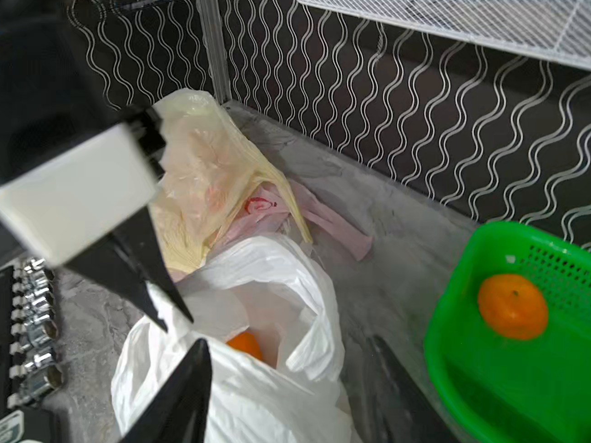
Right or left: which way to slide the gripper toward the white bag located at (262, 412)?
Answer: Left
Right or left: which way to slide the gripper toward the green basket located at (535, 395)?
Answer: Right
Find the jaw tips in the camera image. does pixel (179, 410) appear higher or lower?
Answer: Lower
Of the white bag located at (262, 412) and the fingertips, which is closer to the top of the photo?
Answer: The fingertips
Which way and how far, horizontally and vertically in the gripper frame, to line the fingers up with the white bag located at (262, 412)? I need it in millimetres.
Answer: Left by 14 millimetres, down by 68 millimetres
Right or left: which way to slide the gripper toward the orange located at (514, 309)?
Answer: Right
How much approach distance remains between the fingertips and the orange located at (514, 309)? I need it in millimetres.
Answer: ~216 millimetres
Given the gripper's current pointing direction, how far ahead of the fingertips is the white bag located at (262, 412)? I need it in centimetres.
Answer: ~2.2 centimetres
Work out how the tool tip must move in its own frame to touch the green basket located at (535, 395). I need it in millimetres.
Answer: Right by 288 millimetres, down by 282 millimetres, forward by 157 millimetres
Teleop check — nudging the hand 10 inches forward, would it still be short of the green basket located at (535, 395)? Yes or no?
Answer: No
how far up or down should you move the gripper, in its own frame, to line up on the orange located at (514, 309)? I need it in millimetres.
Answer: Down by 217 millimetres
